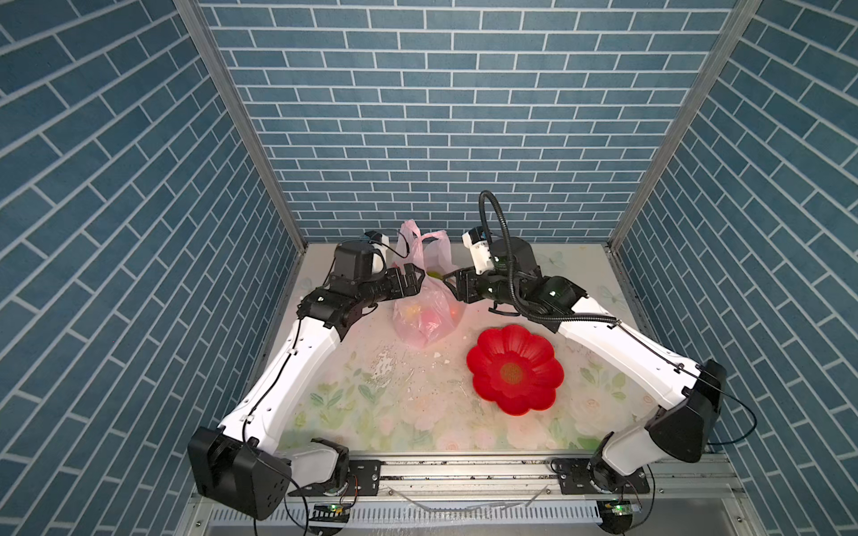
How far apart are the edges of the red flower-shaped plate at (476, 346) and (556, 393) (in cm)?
23.7
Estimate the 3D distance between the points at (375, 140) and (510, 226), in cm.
55.4
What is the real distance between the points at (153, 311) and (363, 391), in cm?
48.8
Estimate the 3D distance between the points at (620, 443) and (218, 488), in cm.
63.6
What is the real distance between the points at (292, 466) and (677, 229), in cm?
107.9
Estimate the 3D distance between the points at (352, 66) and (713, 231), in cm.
98.0
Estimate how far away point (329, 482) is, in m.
0.626
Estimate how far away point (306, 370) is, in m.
0.472
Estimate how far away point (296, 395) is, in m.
0.455
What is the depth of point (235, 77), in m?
0.828
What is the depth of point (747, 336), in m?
0.722
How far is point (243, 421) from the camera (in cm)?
40.6
